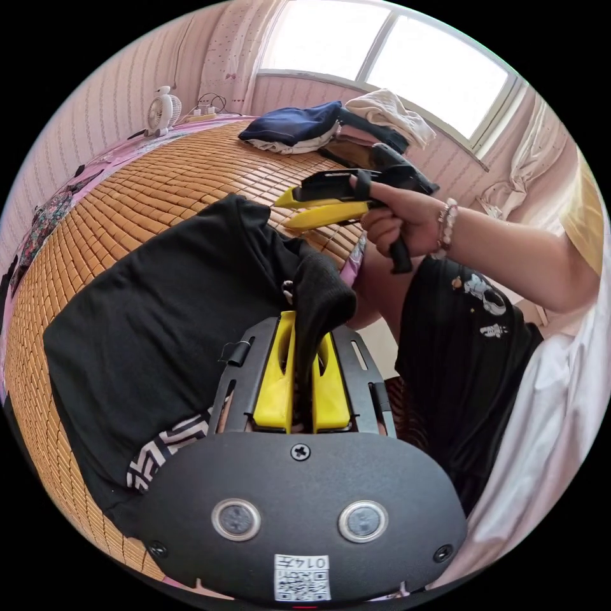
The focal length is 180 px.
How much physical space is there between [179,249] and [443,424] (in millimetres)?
375

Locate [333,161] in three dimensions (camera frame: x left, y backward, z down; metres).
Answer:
(-0.073, -0.414, -0.439)

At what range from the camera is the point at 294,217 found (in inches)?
9.20

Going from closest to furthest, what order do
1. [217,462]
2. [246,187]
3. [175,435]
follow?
1. [217,462]
2. [175,435]
3. [246,187]

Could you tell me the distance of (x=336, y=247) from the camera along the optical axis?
252mm

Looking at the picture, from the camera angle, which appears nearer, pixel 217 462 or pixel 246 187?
pixel 217 462

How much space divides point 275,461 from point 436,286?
0.239 metres

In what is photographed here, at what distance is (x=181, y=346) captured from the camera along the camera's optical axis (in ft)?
0.438

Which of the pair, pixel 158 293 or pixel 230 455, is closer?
pixel 230 455

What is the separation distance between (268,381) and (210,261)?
157mm

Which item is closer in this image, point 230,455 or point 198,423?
point 230,455

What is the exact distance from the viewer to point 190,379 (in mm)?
128

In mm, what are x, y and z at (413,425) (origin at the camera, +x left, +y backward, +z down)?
(-149, -199, 162)

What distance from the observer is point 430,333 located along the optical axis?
0.189m

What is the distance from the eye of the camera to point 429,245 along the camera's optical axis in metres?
0.163

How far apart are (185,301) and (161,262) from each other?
6.5 centimetres

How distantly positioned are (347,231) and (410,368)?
230 millimetres

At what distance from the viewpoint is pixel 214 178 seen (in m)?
0.267

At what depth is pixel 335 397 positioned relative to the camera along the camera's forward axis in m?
0.069

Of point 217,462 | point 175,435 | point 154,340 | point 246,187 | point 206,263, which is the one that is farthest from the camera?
point 246,187

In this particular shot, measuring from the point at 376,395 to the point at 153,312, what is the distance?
198 mm

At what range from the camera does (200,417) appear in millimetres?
118

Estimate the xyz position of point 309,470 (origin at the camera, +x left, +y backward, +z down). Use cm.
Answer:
(0.0, -4.0, 4.6)
